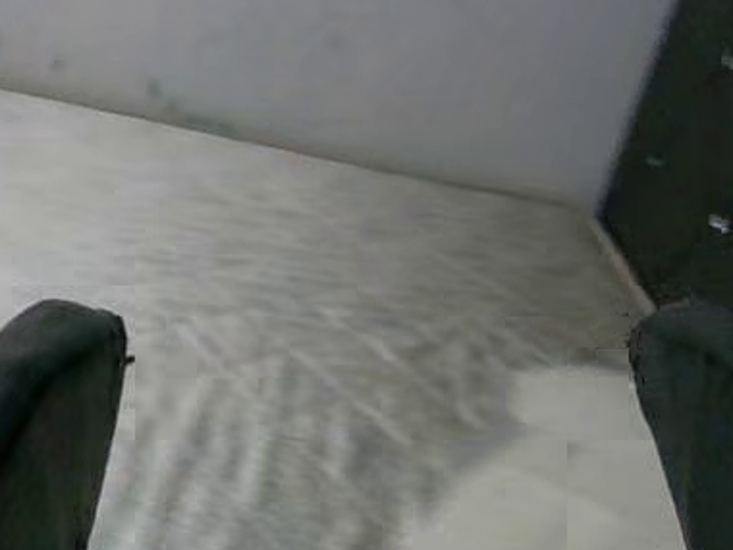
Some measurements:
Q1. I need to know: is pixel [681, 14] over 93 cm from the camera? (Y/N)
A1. Y

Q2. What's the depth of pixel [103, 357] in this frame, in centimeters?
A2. Pixel [103, 357] sits about 8.9 cm away.

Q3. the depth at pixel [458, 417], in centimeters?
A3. Roughly 77.0 cm from the viewpoint.

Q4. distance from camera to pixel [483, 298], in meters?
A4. The camera is 1.016 m from pixel [483, 298].

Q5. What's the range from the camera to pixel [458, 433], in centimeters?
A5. Its depth is about 74.8 cm.

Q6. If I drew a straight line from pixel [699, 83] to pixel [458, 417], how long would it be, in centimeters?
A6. About 63.0 cm.

